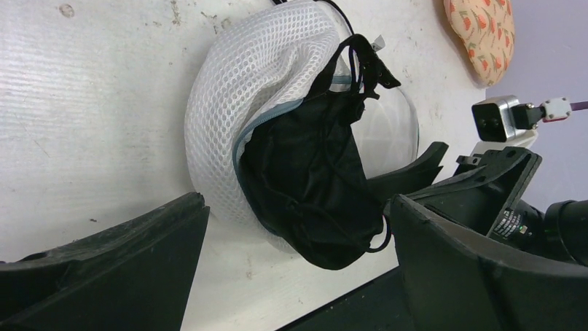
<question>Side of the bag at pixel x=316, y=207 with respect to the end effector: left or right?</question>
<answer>Pretty sure it's right.</answer>
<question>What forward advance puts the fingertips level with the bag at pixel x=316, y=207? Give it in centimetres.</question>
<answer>3.2 cm from the fingertips.</answer>
